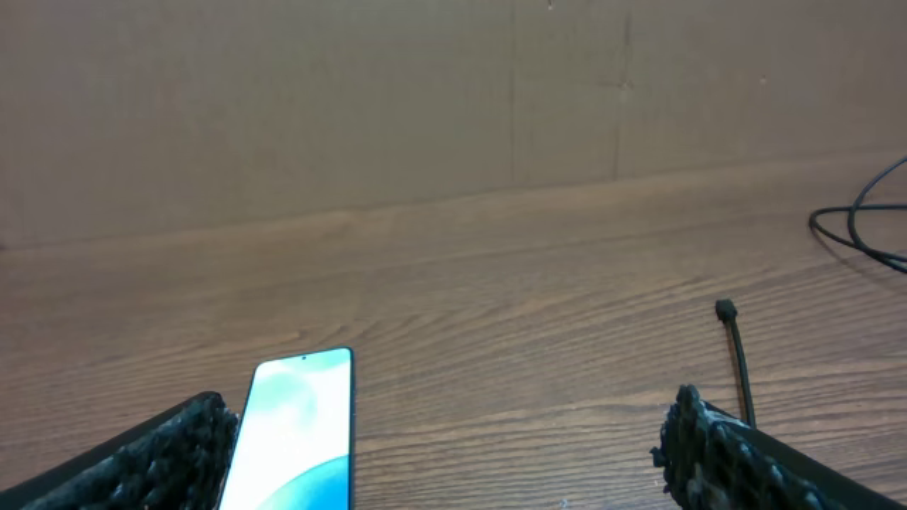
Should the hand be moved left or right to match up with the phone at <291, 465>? left
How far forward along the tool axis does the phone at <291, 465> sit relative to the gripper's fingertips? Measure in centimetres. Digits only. 12.2
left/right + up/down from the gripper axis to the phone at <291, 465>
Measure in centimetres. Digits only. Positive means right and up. -9.8, -16.3
